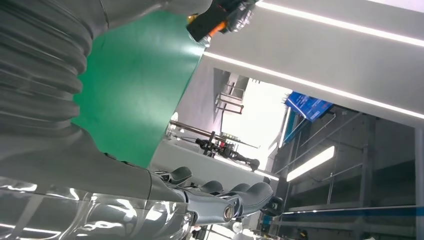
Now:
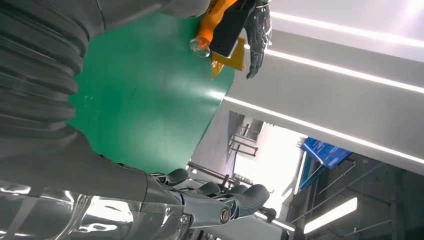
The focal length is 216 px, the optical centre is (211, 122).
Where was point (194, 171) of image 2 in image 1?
[181, 130]
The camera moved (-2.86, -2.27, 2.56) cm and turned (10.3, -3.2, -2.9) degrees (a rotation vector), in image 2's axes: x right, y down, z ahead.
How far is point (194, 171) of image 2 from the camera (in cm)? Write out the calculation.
Same point in image 1: (181, 130)
Lens distortion: small
With the camera's turn undone = (181, 130) rotated by (-10.3, 3.2, 2.9) degrees = (191, 168)
Parallax in x = 191 − 194 = -3 px, too small to triangulate
Depth by eye ≈ 229.7 cm
